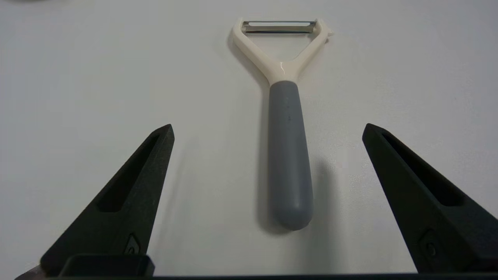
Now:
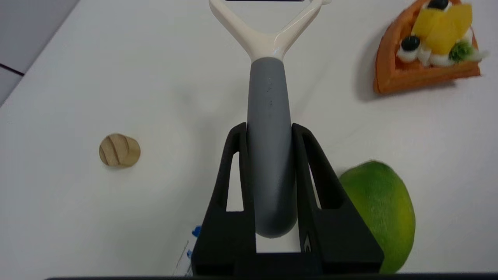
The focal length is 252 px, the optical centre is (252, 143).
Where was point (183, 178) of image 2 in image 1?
out of view
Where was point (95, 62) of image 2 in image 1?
out of view
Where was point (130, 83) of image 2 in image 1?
out of view
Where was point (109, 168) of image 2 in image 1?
out of view
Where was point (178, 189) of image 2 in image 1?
out of view
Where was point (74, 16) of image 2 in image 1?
out of view
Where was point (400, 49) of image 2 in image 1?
out of view
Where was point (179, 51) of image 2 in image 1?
out of view
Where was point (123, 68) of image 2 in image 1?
out of view
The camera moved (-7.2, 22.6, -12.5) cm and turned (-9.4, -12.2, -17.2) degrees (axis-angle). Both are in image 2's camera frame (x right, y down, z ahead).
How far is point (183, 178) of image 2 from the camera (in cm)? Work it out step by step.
In image 1: out of view, so can't triangulate
Estimated depth ≈ 25.0 cm
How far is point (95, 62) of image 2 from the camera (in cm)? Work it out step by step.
In image 1: out of view, so can't triangulate
Estimated depth ≈ 28.7 cm
